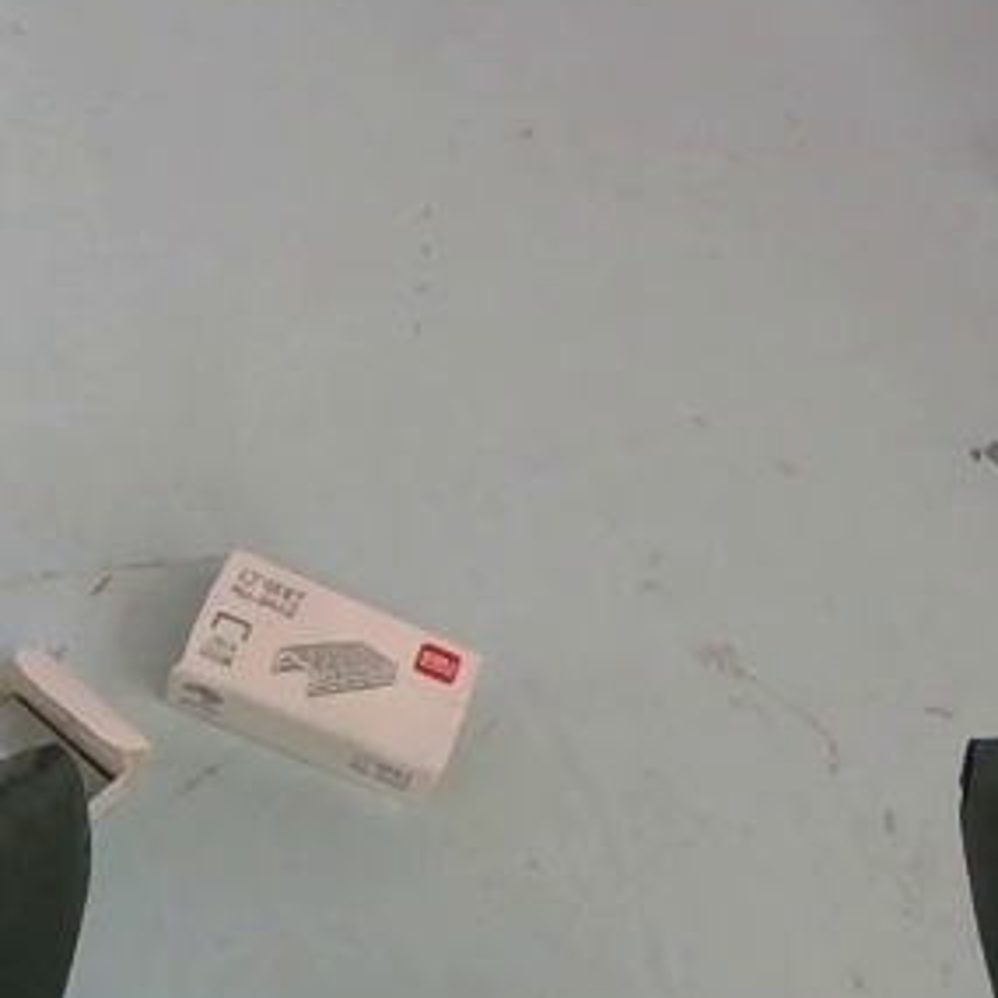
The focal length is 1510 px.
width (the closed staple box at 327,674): 3 cm
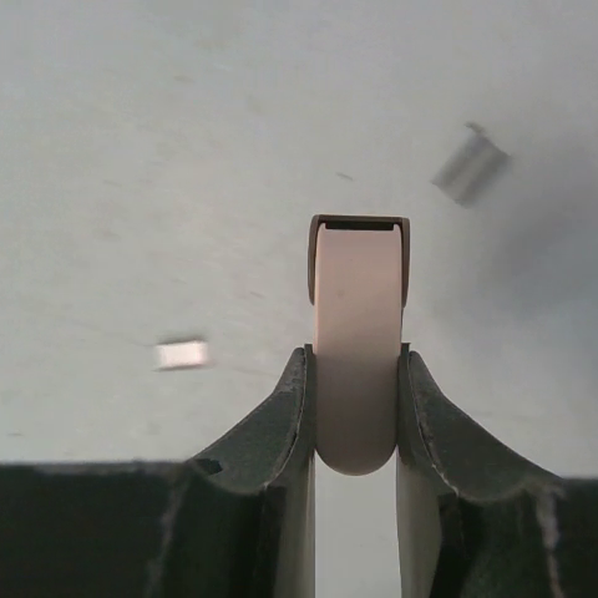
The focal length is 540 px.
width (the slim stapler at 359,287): 2 cm
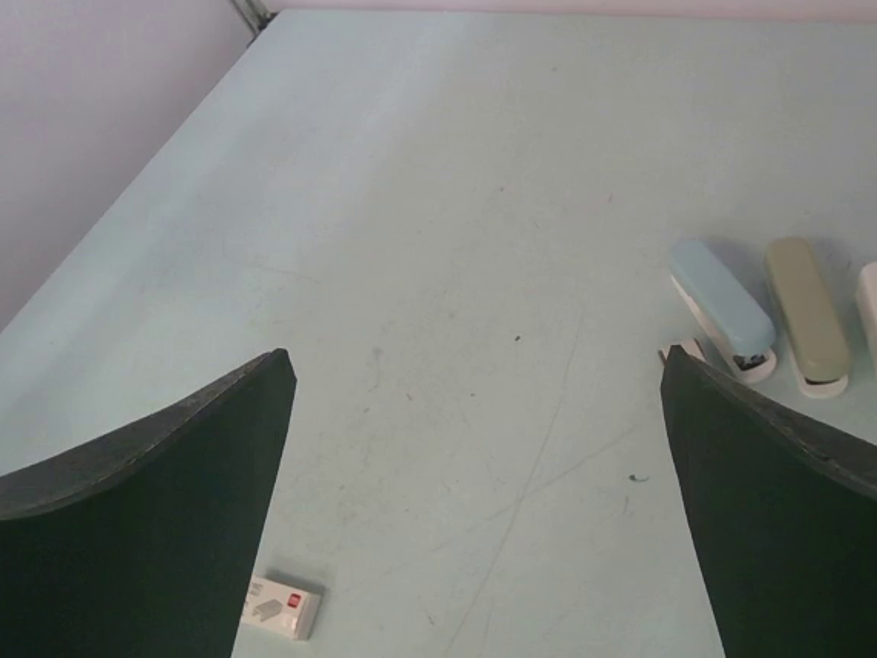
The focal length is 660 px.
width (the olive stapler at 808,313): 3 cm
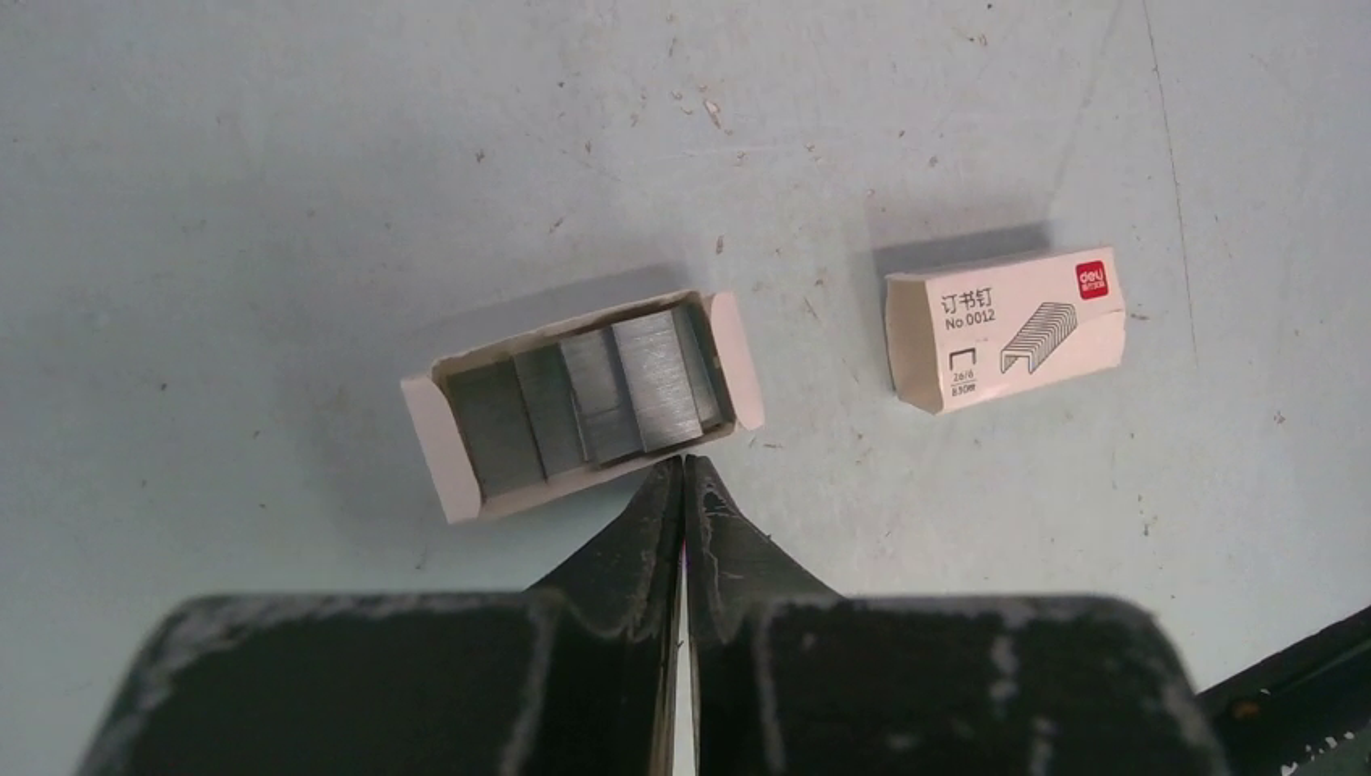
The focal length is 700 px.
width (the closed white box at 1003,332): 3 cm
